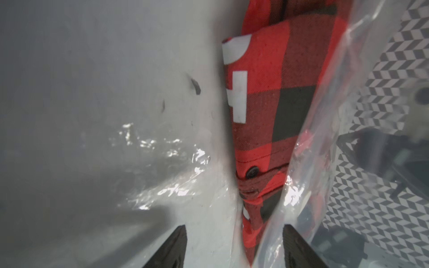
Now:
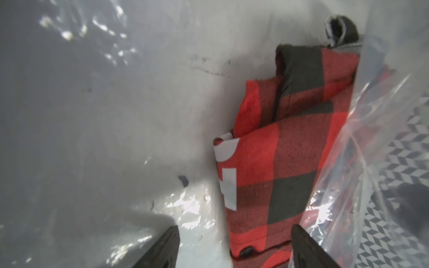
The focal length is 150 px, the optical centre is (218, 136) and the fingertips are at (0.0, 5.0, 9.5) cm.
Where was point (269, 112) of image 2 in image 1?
[277, 11]
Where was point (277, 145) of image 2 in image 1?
[287, 45]
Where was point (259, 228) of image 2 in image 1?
[265, 145]
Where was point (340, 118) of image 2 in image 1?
[340, 24]
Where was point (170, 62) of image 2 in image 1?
out of view
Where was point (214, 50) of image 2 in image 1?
out of view
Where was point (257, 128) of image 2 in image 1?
[268, 25]
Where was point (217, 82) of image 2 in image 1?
out of view
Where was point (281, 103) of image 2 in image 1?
[290, 2]
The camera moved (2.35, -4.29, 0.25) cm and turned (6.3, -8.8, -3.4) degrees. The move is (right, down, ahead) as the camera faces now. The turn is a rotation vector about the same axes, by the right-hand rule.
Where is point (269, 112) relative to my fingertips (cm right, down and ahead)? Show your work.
In image 1: (277, 11)
Lens distortion: small, but non-square pixels can throw off triangulation
Estimated depth ≈ 9.1 cm
Right of the camera = (x − centre x) × depth ÷ focal length = (269 − 218) × 9.1 ÷ 150 = 3.1 cm
Down from the camera = (y − centre y) × depth ÷ focal length = (112 − 136) × 9.1 ÷ 150 = -1.5 cm
From the fingertips = (right, down, depth) − fingertips = (3.1, -1.5, 9.1) − (0.0, 5.0, 9.5) = (3.1, -6.5, -0.4) cm
If I closed now, would that point be between the fingertips? no
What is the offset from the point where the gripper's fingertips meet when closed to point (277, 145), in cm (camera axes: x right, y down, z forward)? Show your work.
In image 1: (287, 45)
Lens distortion: small, but non-square pixels can throw off triangulation
Estimated depth ≈ 8.7 cm
Right of the camera = (x − centre x) × depth ÷ focal length = (277 − 218) × 8.7 ÷ 150 = 3.4 cm
Down from the camera = (y − centre y) × depth ÷ focal length = (145 − 136) × 8.7 ÷ 150 = 0.5 cm
From the fingertips = (right, down, depth) − fingertips = (3.4, 0.5, 8.7) − (0.0, 5.0, 9.5) = (3.4, -4.5, -0.8) cm
If I closed now, would that point be between the fingertips? no
